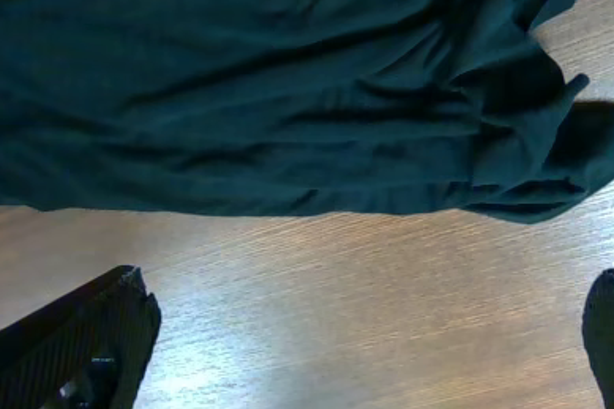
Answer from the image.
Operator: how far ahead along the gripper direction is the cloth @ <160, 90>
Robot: Roughly 0.236 m
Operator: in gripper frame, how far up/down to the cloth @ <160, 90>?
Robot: 0.026 m down
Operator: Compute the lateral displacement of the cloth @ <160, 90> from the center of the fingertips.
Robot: 0.132 m to the left
